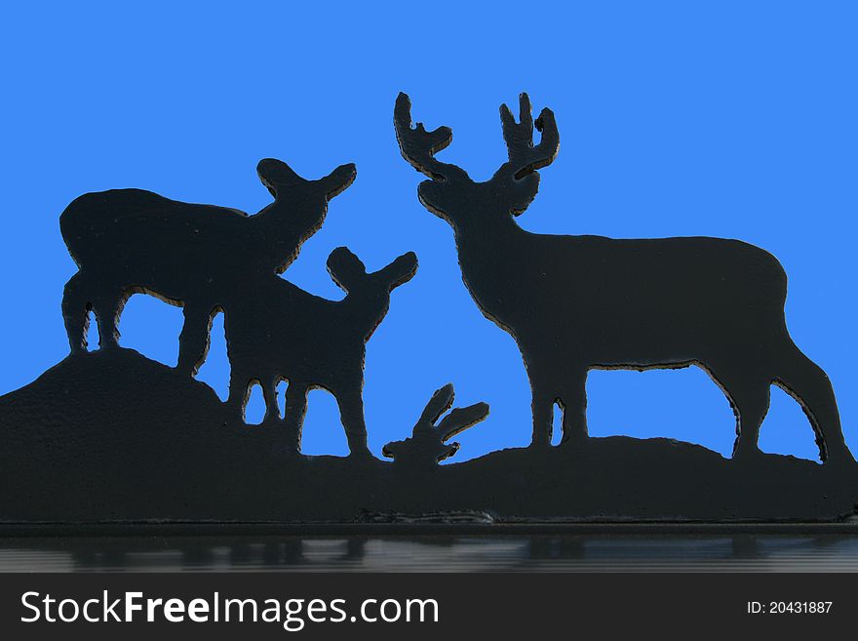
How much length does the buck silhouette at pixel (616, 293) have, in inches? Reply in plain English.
Taking its longest dimension, the buck silhouette at pixel (616, 293) measures about 11.8 in.

